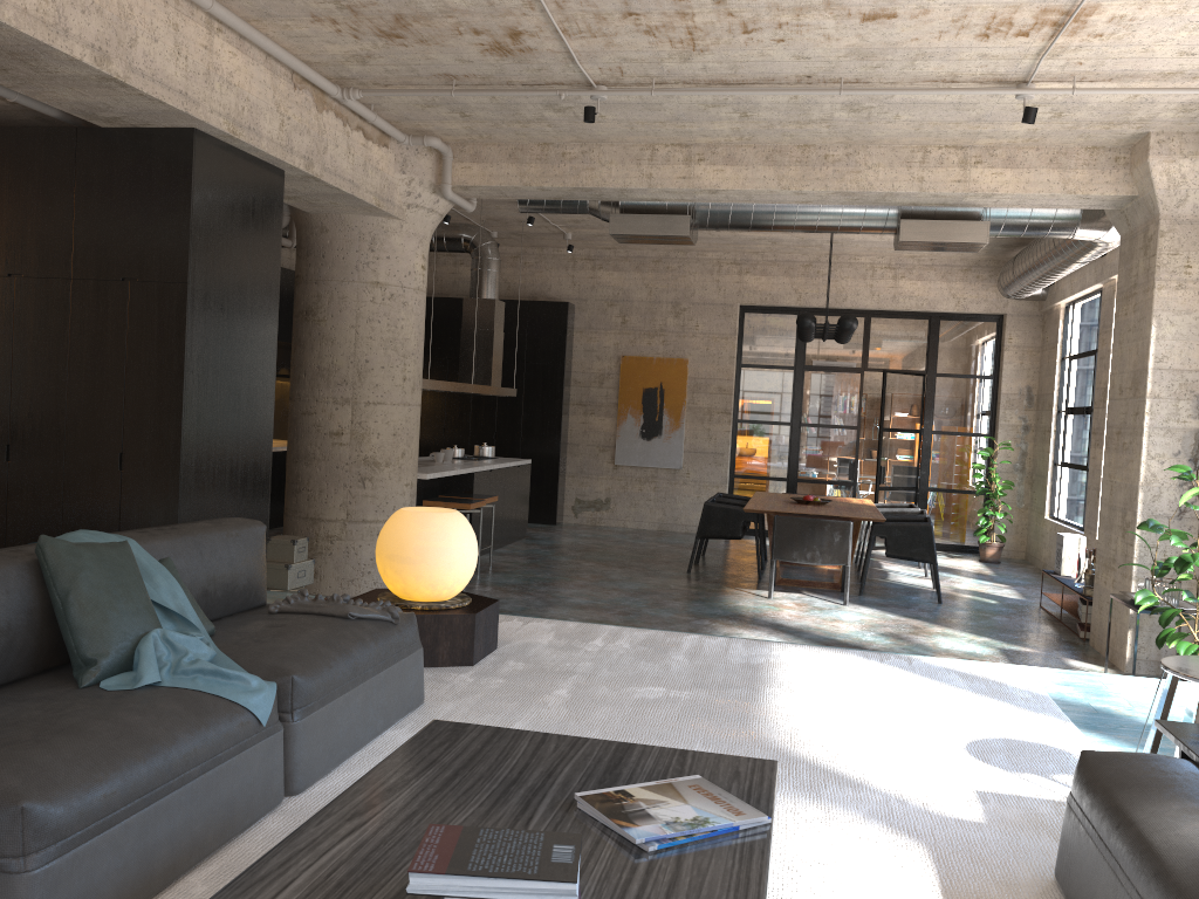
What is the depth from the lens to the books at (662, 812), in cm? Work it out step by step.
Edge pixels: (576, 793), (770, 821)
True size across the line of sight ≈ 41.1 cm
Size in the image = √((770 - 576)² + (821 - 793)²) = 196 px
Focal length ≈ 1040 px
Depth = focal length × true size / size in the image = 1040 × 41.1 / 196 = 218.1 cm
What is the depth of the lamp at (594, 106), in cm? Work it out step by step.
Edge pixels: (602, 85), (587, 123)
True size across the line of sight ≈ 25.7 cm
Size in the image = √((602 - 587)² + (123 - 85)²) = 41 px
Depth = focal length × true size / size in the image = 1040 × 25.7 / 41 = 651.9 cm
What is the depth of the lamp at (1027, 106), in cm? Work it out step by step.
Edge pixels: (1027, 82), (1034, 124)
True size across the line of sight ≈ 24.7 cm
Size in the image = √((1034 - 1027)² + (124 - 82)²) = 43 px
Depth = focal length × true size / size in the image = 1040 × 24.7 / 43 = 597.4 cm
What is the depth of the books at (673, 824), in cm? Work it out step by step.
Edge pixels: (575, 797), (768, 824)
True size across the line of sight ≈ 40.8 cm
Size in the image = √((768 - 575)² + (824 - 797)²) = 195 px
Depth = focal length × true size / size in the image = 1040 × 40.8 / 195 = 217.6 cm
